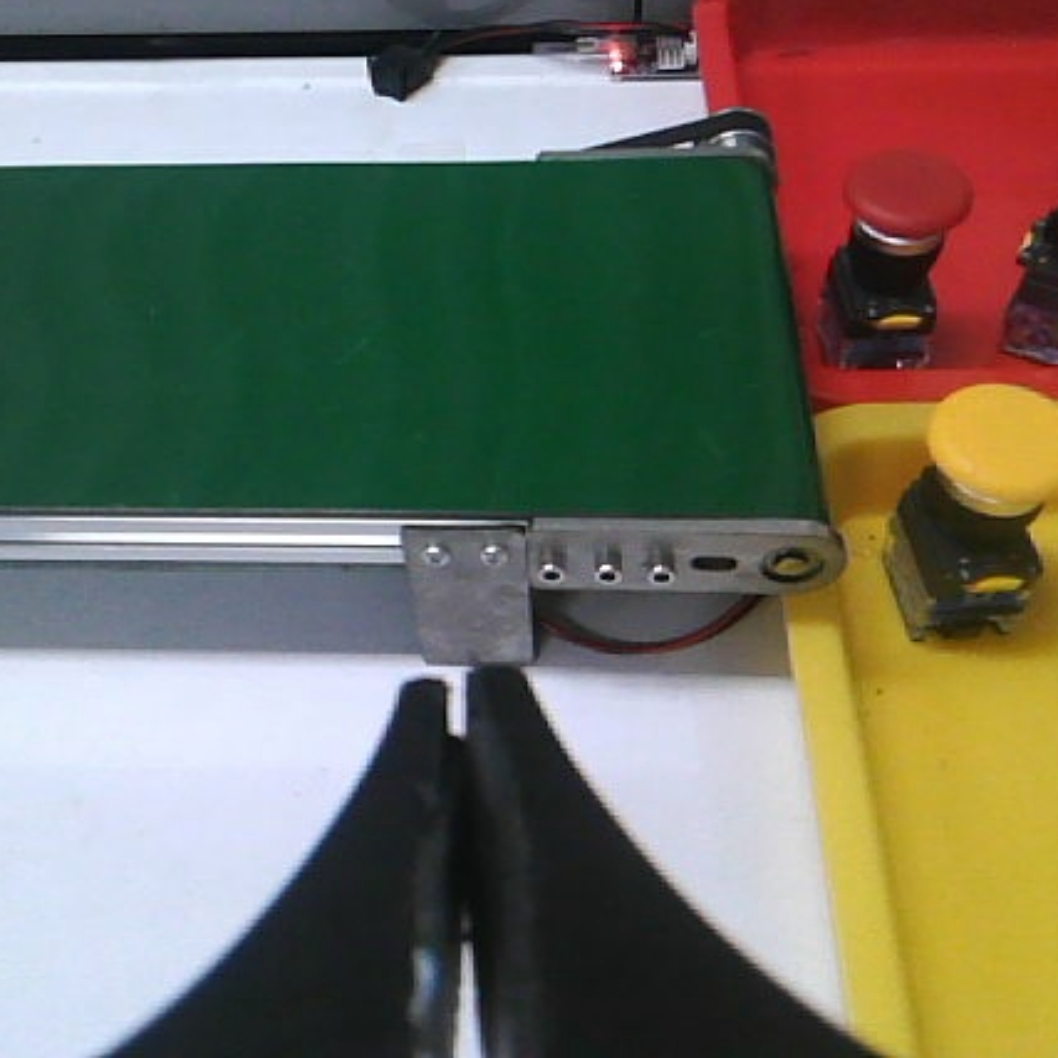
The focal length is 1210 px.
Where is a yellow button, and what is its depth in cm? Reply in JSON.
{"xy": [1002, 439], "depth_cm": 30.8}
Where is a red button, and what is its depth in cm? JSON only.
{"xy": [903, 192], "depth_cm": 37.4}
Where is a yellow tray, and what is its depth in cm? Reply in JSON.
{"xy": [1036, 791], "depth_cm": 32.5}
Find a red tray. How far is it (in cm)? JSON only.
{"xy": [992, 65], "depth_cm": 53.9}
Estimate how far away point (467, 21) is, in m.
0.57
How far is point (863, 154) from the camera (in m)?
0.51
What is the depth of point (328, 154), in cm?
53.7
